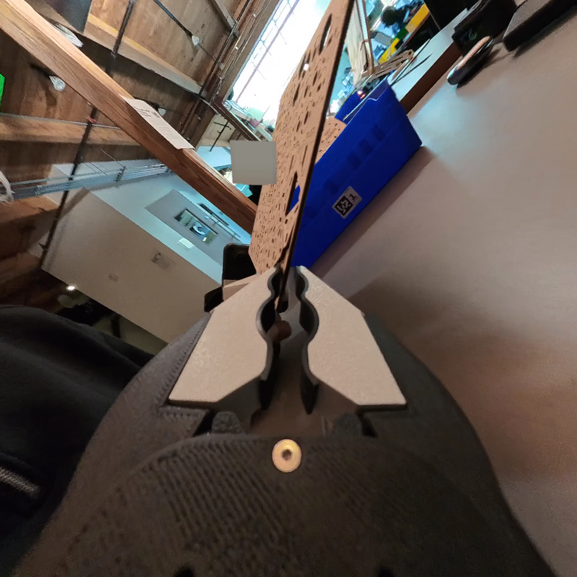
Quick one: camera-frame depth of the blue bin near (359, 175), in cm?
36.2 cm
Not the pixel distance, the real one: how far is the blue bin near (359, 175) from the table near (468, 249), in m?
0.241 m
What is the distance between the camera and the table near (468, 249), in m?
0.168 m
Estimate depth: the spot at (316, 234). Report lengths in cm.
39.3 cm
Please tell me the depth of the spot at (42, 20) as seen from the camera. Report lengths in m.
1.475 m
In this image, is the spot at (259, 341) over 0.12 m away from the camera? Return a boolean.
false
